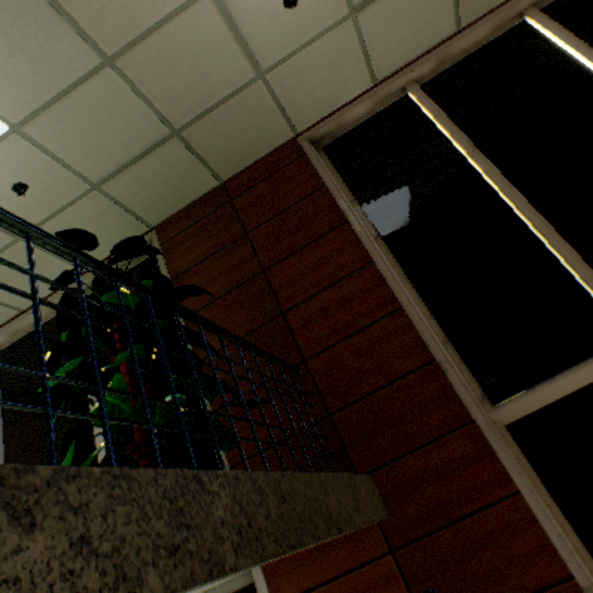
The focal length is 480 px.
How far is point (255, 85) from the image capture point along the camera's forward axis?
435cm

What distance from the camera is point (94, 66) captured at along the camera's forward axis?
11.6 feet

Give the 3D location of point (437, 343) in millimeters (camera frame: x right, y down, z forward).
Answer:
(1107, 338, 4013)

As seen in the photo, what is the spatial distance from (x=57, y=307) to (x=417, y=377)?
302cm

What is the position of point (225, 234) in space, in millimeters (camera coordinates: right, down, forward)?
(-783, -697, 5090)

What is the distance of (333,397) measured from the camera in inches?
165

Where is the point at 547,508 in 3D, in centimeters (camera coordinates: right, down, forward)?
(168, 139, 362)

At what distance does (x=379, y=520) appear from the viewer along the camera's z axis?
3.72 meters

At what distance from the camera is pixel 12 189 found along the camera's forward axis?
13.8 feet

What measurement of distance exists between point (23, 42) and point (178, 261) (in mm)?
2618

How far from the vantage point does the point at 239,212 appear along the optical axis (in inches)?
202

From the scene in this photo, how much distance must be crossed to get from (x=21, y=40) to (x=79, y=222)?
6.91 feet

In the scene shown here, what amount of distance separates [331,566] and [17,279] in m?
4.30

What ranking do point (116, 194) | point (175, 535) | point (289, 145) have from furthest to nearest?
point (289, 145) > point (116, 194) > point (175, 535)

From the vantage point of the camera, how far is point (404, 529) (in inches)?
148

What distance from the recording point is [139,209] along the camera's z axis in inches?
202

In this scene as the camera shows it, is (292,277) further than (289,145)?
No

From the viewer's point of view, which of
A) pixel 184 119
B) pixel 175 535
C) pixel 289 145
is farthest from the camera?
pixel 289 145

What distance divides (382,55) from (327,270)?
90.7 inches

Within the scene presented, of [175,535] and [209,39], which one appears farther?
[209,39]

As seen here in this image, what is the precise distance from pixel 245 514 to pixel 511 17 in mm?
5364

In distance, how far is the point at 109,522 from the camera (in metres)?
1.16

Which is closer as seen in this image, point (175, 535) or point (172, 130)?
point (175, 535)
